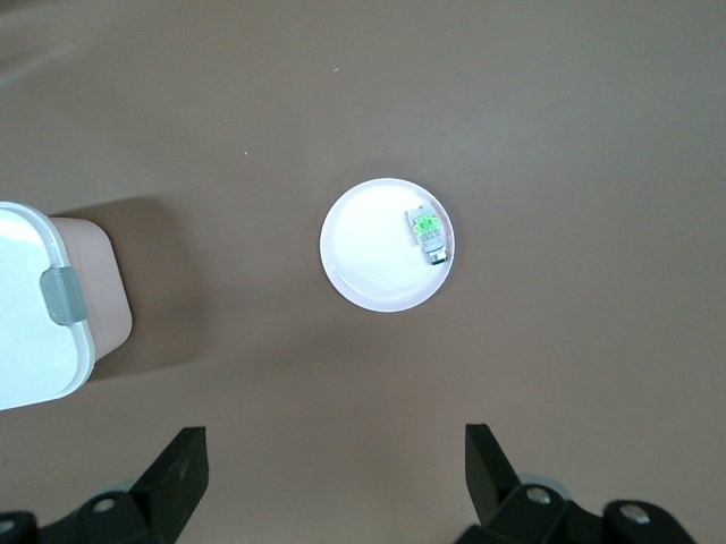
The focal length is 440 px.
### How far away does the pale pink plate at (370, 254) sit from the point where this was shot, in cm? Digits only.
62.2

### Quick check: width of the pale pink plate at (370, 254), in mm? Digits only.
184

